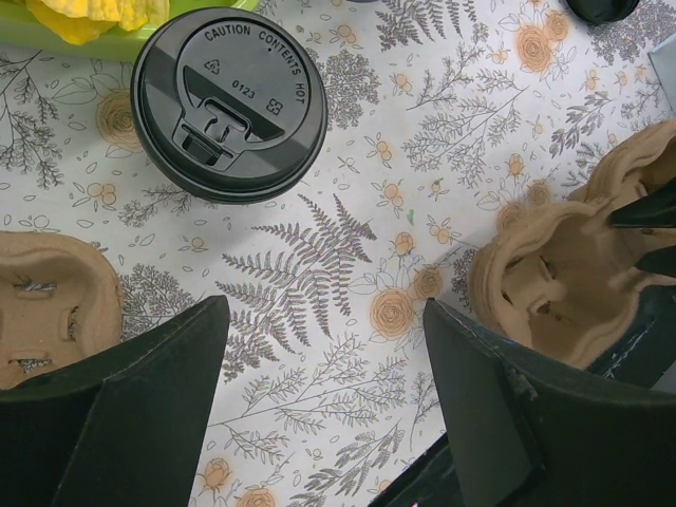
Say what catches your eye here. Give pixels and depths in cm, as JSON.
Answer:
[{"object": "black lid", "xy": [229, 100], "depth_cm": 18.2}]

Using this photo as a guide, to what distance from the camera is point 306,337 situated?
0.311 meters

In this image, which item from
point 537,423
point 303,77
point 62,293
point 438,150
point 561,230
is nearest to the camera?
point 537,423

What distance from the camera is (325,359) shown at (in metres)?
0.315

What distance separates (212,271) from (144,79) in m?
0.147

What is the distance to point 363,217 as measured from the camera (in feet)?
1.078

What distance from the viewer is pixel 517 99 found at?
0.383 metres

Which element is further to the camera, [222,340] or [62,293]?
[62,293]

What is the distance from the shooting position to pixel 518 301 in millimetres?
306

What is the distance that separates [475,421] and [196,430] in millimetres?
76

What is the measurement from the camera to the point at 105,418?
70mm

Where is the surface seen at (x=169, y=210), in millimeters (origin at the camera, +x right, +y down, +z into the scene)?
(-109, -32, 281)

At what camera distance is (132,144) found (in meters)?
0.274

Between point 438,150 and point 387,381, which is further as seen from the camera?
point 438,150

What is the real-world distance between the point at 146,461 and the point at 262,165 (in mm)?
126

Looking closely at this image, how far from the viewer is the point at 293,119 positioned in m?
0.190

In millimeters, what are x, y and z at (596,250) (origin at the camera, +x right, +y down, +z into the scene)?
(184, -4, 283)

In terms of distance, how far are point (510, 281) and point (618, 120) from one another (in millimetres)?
258
